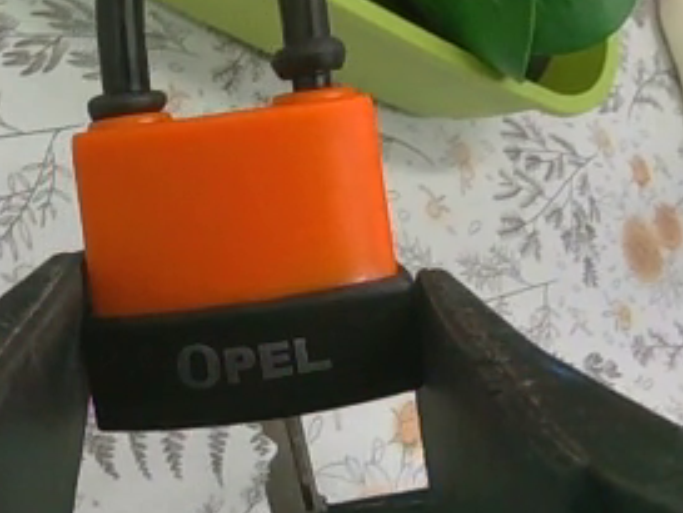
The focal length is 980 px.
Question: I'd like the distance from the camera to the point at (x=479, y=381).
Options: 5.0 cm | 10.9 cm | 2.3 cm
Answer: 10.9 cm

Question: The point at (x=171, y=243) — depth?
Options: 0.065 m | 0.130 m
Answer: 0.130 m

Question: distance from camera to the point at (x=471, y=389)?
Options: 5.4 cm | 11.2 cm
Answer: 11.2 cm

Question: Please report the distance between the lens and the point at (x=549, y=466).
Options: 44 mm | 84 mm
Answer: 84 mm

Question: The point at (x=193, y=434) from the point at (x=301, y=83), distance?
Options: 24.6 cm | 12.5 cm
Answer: 24.6 cm

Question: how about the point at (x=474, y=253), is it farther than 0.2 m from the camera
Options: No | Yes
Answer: Yes

